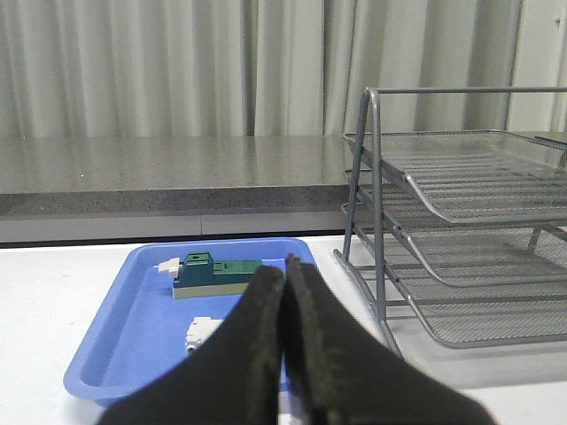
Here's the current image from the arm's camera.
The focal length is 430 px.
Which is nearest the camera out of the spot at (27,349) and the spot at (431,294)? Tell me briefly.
It's the spot at (27,349).
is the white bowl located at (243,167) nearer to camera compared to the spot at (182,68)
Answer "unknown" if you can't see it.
unknown
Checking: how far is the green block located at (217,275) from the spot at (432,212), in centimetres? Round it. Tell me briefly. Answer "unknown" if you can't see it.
Estimated: 29 cm.
